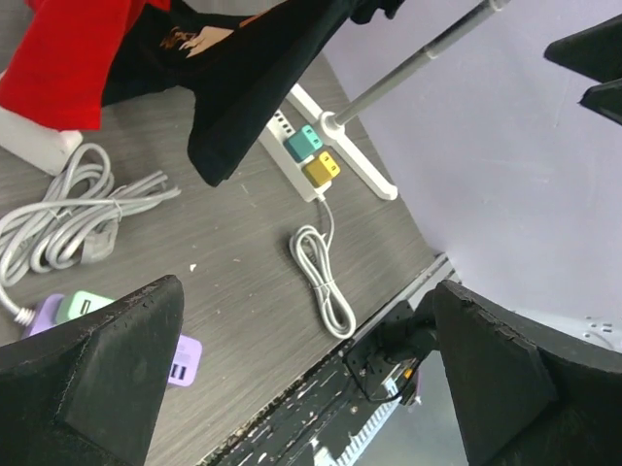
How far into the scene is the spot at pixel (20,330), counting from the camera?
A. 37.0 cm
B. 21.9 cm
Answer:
A
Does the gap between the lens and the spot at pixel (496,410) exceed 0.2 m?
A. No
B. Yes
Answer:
A
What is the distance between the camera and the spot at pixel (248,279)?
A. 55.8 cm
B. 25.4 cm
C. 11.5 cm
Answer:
A
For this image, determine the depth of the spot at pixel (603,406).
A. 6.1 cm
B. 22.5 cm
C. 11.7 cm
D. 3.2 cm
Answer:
A
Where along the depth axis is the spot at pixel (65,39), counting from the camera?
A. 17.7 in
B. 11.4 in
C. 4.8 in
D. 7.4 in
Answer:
B
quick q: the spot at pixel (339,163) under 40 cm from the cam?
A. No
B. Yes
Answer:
A
